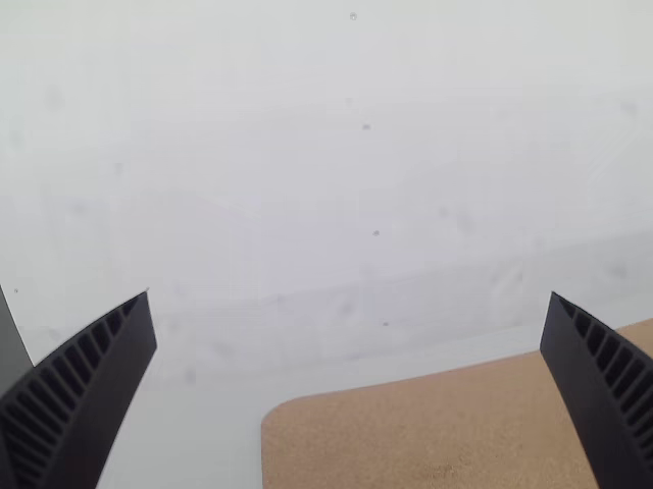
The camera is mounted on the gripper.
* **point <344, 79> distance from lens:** 66.9 centimeters
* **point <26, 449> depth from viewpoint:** 7.3 centimeters
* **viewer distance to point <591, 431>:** 10.4 centimeters
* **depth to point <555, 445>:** 37.3 centimeters
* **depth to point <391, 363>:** 50.4 centimeters
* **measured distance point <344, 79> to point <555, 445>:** 49.2 centimeters
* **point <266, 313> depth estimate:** 77.9 centimeters
